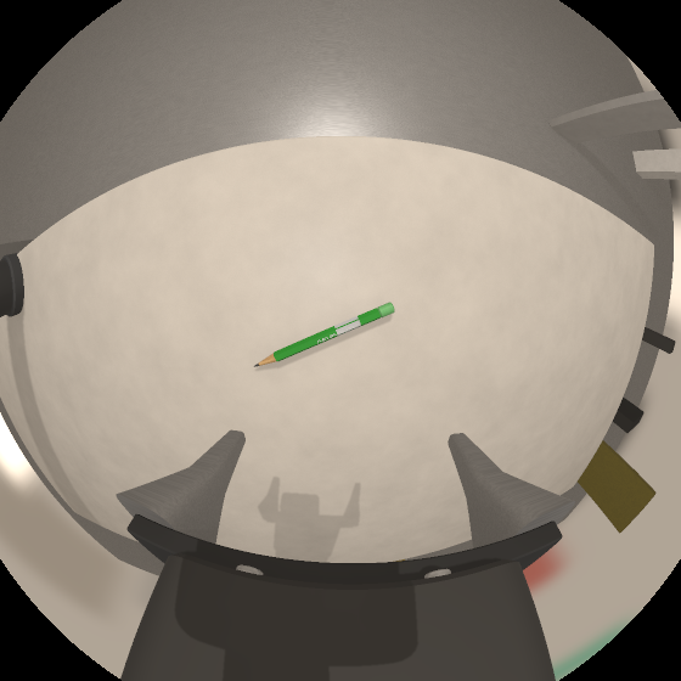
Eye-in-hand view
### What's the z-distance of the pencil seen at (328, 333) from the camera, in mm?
about 186 mm

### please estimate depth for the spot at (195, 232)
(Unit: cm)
about 15.8 cm

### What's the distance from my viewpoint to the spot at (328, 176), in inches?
about 6.1 in

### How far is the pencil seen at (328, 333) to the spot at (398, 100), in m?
about 1.041 m

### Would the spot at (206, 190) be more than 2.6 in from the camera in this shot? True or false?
true

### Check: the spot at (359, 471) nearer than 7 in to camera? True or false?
false

